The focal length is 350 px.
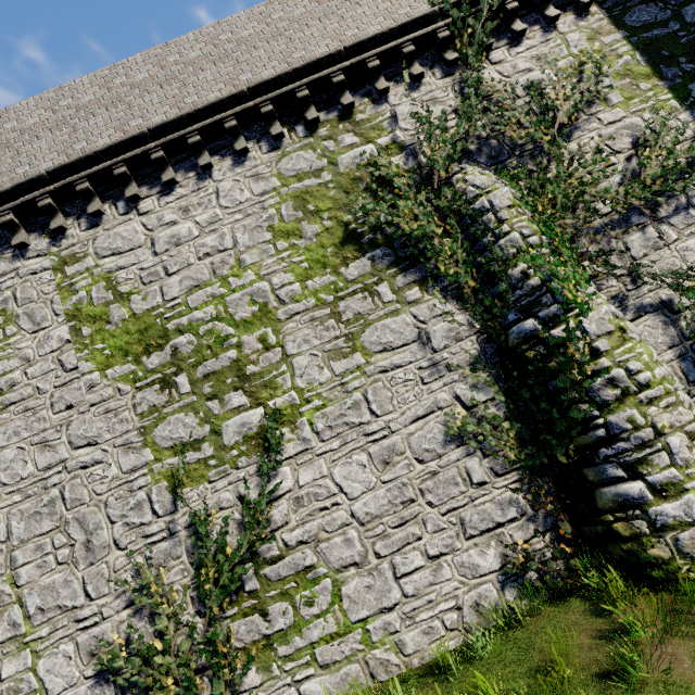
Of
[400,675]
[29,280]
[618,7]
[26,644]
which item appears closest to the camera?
[400,675]

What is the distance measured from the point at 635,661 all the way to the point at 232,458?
279 inches

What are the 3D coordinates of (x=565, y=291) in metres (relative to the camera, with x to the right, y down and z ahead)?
(4.22, -1.08, 6.74)

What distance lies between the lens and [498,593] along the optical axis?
659 cm

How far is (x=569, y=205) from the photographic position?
25.3ft

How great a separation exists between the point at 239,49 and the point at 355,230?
5.90 metres

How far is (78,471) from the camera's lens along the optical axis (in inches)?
296

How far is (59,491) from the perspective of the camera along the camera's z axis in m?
7.45

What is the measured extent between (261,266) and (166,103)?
16.5ft

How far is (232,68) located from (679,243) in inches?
457

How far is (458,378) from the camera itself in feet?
24.6

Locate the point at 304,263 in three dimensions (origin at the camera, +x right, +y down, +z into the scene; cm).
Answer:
(-102, -200, 827)

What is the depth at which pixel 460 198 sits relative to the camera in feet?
26.2

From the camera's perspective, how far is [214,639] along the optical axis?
6.50m

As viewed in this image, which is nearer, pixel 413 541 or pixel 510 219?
pixel 413 541

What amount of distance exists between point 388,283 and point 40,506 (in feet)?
29.3

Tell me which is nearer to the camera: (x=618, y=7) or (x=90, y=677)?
(x=90, y=677)

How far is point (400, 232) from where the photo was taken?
789 cm

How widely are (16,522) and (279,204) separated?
29.8 feet

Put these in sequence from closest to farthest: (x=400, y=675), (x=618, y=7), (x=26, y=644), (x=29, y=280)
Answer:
(x=400, y=675), (x=26, y=644), (x=29, y=280), (x=618, y=7)

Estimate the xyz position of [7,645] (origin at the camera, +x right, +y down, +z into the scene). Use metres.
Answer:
(-6.73, 5.89, 6.87)

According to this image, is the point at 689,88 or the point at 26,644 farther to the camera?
the point at 689,88

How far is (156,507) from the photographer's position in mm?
7270
